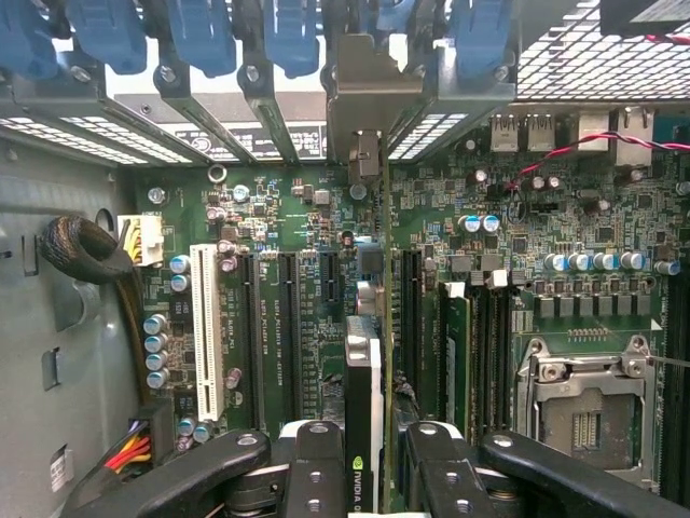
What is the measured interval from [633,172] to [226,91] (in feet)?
0.66

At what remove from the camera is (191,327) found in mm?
215

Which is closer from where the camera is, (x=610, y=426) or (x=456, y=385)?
(x=456, y=385)

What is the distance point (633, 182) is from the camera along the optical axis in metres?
0.21

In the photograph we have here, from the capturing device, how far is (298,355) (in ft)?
0.71

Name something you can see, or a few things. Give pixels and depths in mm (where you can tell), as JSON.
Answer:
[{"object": "CPU socket", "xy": [582, 414], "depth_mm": 225}, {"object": "motherboard", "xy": [313, 215], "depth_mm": 214}, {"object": "gpu", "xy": [366, 357]}]

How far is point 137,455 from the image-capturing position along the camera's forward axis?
0.614 feet

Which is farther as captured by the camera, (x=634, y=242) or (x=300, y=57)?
(x=634, y=242)

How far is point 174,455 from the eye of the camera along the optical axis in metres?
0.21

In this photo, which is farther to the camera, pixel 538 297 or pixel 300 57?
pixel 538 297

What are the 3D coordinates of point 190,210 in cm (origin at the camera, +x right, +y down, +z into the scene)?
(-7.7, -2.6, 21.1)

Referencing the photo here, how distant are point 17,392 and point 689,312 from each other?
304mm

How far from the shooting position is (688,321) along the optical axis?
224 millimetres

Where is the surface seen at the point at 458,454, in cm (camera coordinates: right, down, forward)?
(2.6, 4.3, 9.4)

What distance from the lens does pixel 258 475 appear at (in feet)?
0.29

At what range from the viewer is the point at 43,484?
0.491 ft

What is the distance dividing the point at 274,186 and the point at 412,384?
0.404ft

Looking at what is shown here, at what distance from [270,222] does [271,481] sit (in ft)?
0.47
